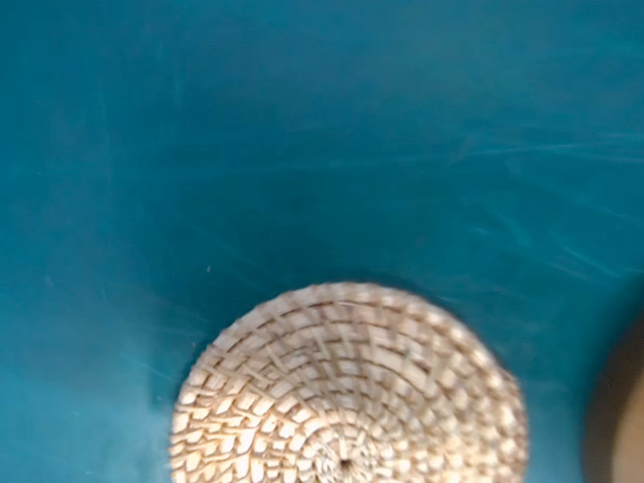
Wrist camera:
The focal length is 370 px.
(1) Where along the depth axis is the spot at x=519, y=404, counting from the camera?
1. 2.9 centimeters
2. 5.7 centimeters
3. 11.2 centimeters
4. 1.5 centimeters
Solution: 3
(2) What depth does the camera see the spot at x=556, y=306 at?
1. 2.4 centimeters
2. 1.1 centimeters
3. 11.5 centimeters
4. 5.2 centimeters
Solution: 3
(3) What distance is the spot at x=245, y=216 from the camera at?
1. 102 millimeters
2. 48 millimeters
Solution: 1
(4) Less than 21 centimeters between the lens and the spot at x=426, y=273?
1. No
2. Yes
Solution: 2
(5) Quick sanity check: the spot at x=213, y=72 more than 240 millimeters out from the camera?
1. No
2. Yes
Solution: 1
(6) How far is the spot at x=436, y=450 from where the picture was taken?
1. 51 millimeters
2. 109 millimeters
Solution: 2
